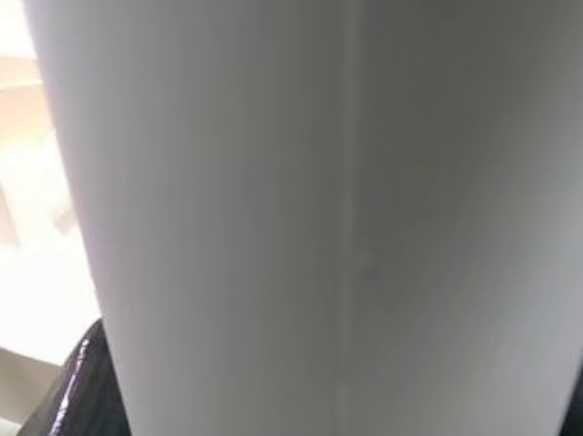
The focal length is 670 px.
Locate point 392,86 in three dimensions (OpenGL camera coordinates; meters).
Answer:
(0.007, 0.009, -0.046)

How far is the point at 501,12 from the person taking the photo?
0.147 ft

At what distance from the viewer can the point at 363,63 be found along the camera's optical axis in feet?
0.148

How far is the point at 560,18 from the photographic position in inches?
1.82

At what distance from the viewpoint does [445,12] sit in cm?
4.4

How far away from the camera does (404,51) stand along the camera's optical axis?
45 mm

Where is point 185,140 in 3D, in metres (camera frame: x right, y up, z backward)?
(-0.008, 0.006, -0.050)

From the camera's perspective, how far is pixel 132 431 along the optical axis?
57mm

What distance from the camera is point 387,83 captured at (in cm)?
4.6

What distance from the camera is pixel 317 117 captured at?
0.154 ft

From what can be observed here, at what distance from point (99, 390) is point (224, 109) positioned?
1.20 inches

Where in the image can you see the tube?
[353,213]

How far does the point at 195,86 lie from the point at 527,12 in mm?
23

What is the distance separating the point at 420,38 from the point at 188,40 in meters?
0.016
